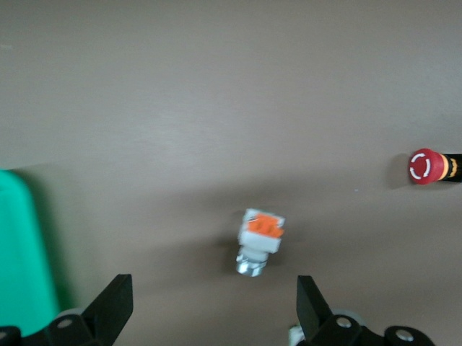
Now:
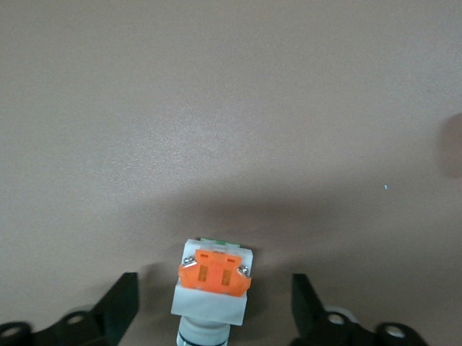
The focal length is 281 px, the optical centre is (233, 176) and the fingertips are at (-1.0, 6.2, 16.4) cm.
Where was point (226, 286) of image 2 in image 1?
[270, 233]
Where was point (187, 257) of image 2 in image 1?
[250, 217]
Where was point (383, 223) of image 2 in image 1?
[352, 209]
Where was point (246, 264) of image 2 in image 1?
[280, 223]
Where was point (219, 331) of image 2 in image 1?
[264, 255]
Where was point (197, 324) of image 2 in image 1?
[254, 250]
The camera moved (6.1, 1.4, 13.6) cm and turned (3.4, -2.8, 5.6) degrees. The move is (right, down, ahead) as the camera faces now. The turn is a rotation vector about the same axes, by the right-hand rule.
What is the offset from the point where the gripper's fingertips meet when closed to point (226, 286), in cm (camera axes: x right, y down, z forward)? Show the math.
In image 1: (270, 233)
Lens distortion: small
Corrected for the turn = (270, 233) rotated by (-3.4, 2.8, -5.6) degrees = (291, 246)
Parallax in x = 291 − 226 = 65 px
Pixels from centre = 291 − 233 = 58 px
Depth = (focal length × move right − pixels from centre × move ahead) ÷ parallax = (281 × 6.1 − 58 × 13.6) ÷ 65 = (1714.1 − 788.8) ÷ 65 = 925.3 ÷ 65 = 14.2 cm
Right of the camera = (x − centre x) × depth ÷ focal length = (226 − 233) × 14.2 ÷ 281 = -0.4 cm
Down from the camera = (y − centre y) × depth ÷ focal length = (286 − 176) × 14.2 ÷ 281 = 5.6 cm
From the fingertips = (right, down, depth) − fingertips = (-0.4, 5.6, 14.2) − (-1.0, 6.2, 16.4) = (0.6, -0.6, -2.2) cm
Between the fingers? yes
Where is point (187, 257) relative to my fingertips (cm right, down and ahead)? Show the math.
In image 1: (250, 217)
Lens distortion: small
Corrected for the turn = (250, 217) rotated by (-3.4, 2.8, -5.6) degrees = (269, 232)
Parallax in x = 269 − 187 = 82 px
Pixels from centre = 269 − 233 = 36 px
Depth = (focal length × move right − pixels from centre × move ahead) ÷ parallax = (281 × 6.1 − 36 × 13.6) ÷ 82 = (1714.1 − 489.6) ÷ 82 = 1224.5 ÷ 82 = 14.9 cm
Right of the camera = (x − centre x) × depth ÷ focal length = (187 − 233) × 14.9 ÷ 281 = -2.4 cm
Down from the camera = (y − centre y) × depth ÷ focal length = (257 − 176) × 14.9 ÷ 281 = 4.3 cm
From the fingertips = (right, down, depth) − fingertips = (-2.4, 4.3, 14.9) − (-1.0, 6.2, 16.4) = (-1.4, -1.9, -1.5) cm
Between the fingers? no
